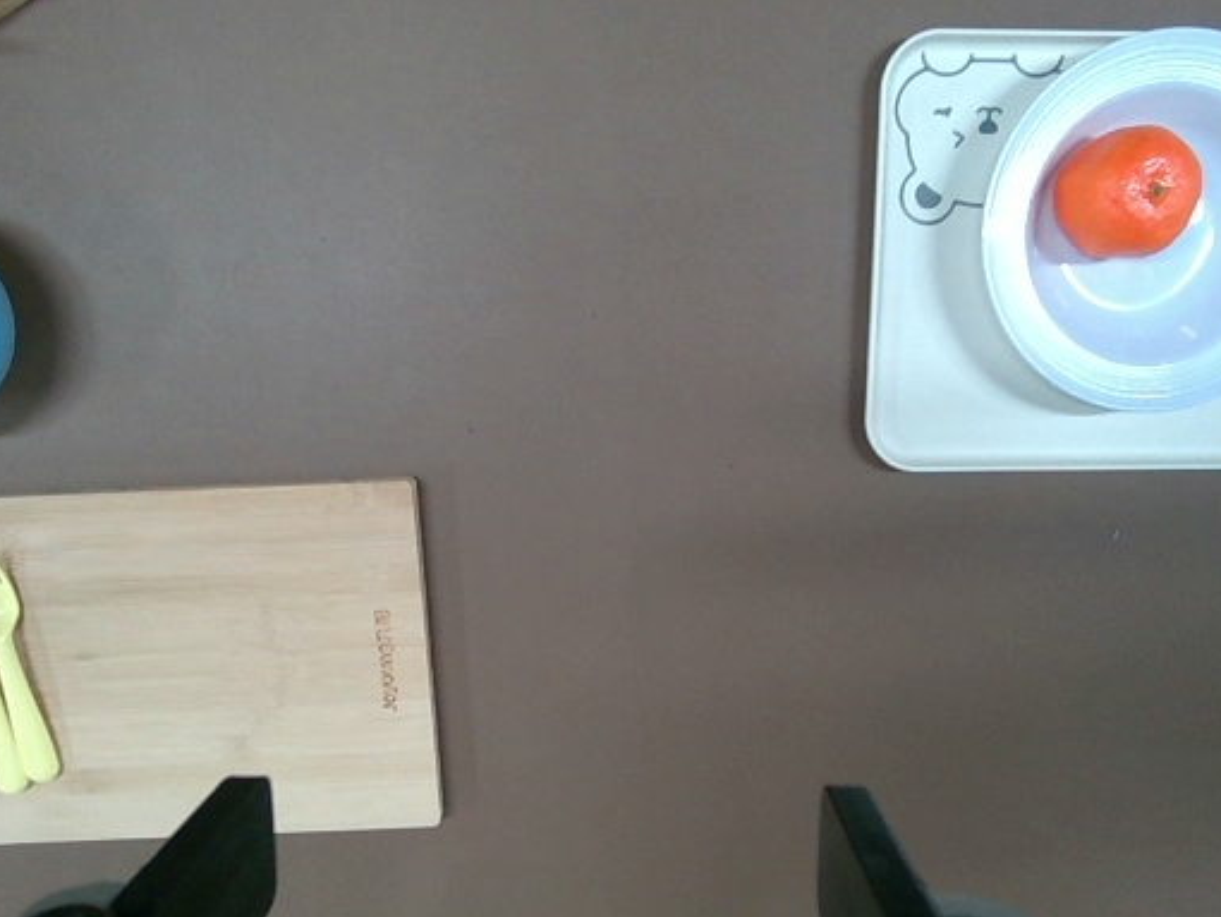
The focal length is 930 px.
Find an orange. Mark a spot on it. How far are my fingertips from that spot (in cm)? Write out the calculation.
Where the fingertips would meet: at (547, 837), depth ≈ 16.4 cm
Orange: at (1128, 187), depth ≈ 51.6 cm
Forward = object depth - fingertip depth = 51.6 - 16.4 = 35.2 cm
Right of the fingertips ≈ 30.4 cm
Down from the fingertips ≈ -23.0 cm
Total distance = √(forward² + right² + down²) = √(35.2² + 30.4² + (-23.0)²) = 51.9 cm
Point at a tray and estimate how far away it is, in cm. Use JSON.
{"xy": [958, 403], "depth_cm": 59.1}
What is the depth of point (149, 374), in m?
0.576
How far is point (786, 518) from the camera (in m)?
0.605
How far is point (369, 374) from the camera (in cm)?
58.0
